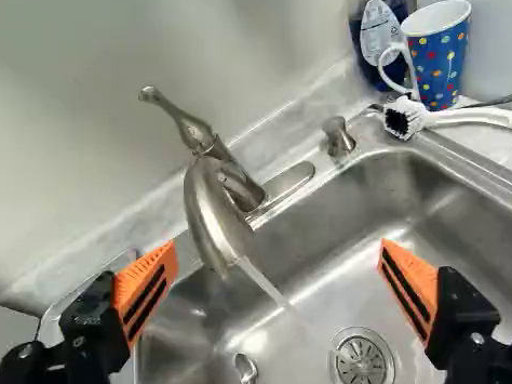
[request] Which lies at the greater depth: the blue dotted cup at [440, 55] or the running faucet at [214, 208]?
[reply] The blue dotted cup
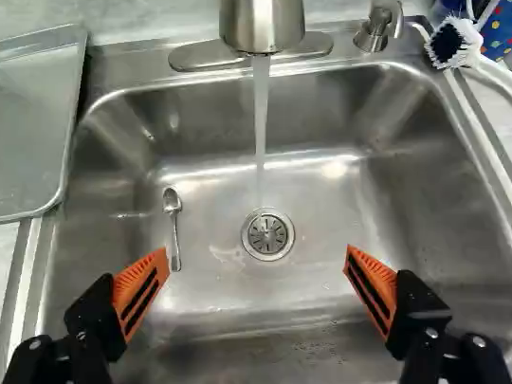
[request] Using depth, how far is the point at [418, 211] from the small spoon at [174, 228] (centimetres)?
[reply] 46.4 centimetres
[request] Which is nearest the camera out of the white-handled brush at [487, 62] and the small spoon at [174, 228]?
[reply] The white-handled brush
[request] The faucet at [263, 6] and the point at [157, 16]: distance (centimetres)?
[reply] 34.7 centimetres
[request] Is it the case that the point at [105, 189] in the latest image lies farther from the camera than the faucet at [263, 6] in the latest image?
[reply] Yes
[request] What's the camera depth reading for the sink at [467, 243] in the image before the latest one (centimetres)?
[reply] 39.7 centimetres
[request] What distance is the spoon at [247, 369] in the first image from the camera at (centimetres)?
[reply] 50.4 centimetres
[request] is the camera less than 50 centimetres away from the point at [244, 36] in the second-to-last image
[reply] Yes
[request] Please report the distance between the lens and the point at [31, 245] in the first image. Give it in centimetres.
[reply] 51.1 centimetres
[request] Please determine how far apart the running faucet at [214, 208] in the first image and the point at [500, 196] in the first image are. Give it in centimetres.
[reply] 34.2 centimetres
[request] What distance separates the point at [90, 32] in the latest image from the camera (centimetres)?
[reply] 37.3 centimetres
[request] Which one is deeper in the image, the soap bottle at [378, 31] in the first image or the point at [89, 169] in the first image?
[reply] The point at [89, 169] in the first image
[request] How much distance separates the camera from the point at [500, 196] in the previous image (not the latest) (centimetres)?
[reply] 29.2 centimetres
